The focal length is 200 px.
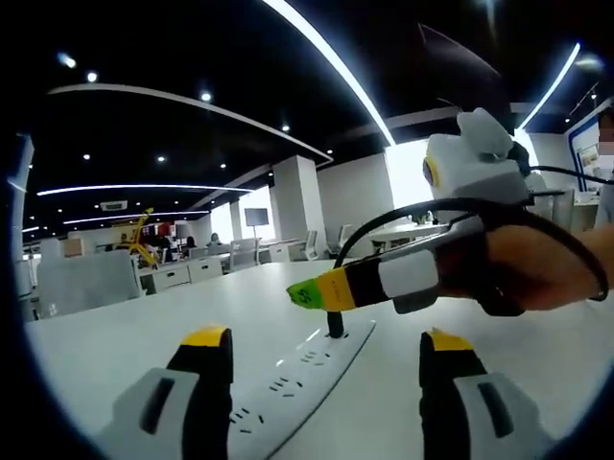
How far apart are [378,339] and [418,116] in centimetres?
417.6

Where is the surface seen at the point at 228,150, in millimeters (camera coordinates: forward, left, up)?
(3669, 1978, 1779)

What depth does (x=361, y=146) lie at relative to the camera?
4.616 meters

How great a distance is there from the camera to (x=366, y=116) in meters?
3.330

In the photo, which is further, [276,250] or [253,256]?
[276,250]

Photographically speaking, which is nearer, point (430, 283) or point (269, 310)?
point (430, 283)

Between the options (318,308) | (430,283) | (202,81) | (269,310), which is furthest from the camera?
(202,81)

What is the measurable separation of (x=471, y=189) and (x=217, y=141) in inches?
161.88

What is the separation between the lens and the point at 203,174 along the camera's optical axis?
4.384 metres

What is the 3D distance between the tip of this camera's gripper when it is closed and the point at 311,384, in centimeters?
6.4

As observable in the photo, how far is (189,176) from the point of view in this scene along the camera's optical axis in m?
4.216

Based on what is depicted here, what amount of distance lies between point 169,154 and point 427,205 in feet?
14.831

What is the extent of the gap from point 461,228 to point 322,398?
0.143m

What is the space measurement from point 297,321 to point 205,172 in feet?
17.134

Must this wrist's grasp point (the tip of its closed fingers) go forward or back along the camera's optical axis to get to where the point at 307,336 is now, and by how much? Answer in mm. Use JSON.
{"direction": "forward", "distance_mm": 84}

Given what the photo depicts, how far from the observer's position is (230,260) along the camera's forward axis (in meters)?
2.156

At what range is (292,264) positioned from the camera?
815 millimetres

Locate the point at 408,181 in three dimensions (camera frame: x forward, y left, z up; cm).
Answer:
(423.3, -193.4, 123.2)

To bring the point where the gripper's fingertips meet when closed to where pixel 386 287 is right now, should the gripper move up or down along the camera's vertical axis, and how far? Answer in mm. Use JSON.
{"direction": "up", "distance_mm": 22}

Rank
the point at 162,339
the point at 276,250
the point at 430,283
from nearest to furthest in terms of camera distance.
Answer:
the point at 430,283
the point at 162,339
the point at 276,250

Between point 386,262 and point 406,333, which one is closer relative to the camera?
point 386,262

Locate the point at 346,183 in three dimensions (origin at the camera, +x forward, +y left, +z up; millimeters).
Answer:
(5200, -621, 1371)

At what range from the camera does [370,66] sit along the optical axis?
193.8cm

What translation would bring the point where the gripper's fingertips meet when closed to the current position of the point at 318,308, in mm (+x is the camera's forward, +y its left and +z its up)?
(4, 1, 3)

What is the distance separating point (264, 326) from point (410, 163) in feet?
15.569

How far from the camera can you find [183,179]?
4251 millimetres

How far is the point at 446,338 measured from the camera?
9.0 cm
